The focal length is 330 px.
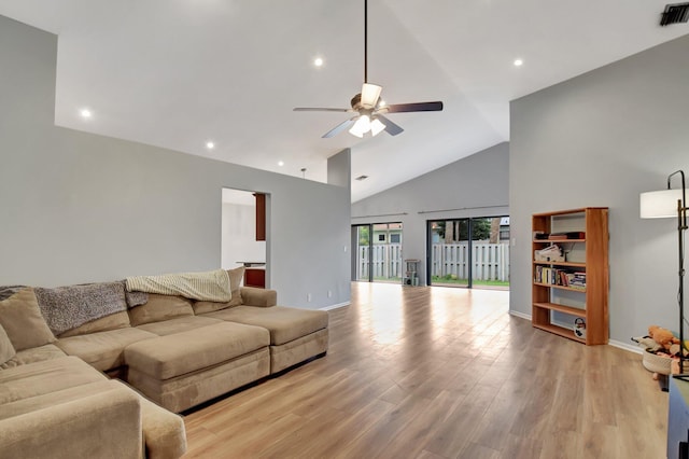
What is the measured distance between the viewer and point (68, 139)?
10.0 feet

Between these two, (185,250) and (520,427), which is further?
(185,250)

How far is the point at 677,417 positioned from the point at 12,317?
4017 mm

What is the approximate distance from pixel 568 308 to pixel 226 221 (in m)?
7.92

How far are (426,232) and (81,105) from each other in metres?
7.85

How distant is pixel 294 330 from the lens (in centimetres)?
317

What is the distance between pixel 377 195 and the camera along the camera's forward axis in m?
10.2

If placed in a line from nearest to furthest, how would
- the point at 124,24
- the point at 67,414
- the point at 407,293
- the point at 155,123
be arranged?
the point at 67,414 → the point at 124,24 → the point at 155,123 → the point at 407,293

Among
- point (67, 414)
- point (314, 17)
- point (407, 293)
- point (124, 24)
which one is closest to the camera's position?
point (67, 414)

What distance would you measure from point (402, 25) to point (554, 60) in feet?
6.78

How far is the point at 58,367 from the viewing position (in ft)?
6.54

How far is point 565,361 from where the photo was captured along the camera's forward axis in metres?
3.40

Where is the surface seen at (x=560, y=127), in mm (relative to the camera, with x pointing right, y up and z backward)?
(3086, 1454, -4715)

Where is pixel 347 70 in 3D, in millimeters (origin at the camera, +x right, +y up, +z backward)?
(36, 2095, -4352)

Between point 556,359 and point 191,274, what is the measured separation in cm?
401

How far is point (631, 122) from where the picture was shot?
3881 millimetres

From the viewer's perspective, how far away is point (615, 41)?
12.0ft

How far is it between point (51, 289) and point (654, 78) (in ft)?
20.9

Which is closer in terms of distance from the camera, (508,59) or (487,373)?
(487,373)

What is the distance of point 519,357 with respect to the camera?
3.52 m

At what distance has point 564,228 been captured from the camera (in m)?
4.72

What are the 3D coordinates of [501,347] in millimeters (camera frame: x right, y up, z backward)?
(1828, -1376, -3850)

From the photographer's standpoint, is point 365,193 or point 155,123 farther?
point 365,193
